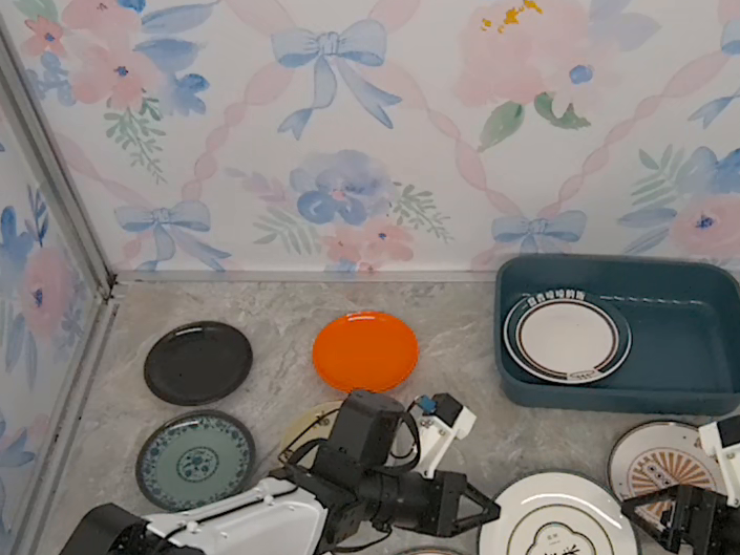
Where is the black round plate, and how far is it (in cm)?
(193, 362), 112.2 cm
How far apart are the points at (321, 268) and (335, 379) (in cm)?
24.1
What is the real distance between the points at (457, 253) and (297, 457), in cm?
57.9
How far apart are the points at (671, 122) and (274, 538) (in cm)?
78.7
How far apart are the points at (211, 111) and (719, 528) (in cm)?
80.9
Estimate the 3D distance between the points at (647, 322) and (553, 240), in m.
0.19
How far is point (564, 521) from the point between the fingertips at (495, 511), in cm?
7.8
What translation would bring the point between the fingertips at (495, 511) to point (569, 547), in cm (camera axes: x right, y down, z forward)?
8.0, 3.8, -0.4
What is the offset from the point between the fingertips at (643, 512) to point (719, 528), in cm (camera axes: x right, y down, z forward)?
4.8, -0.3, -9.2
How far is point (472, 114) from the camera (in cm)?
105.7
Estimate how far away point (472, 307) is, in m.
1.20
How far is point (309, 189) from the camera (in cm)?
114.8
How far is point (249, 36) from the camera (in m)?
0.97
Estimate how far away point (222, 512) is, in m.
0.57
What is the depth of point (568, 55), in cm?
98.8
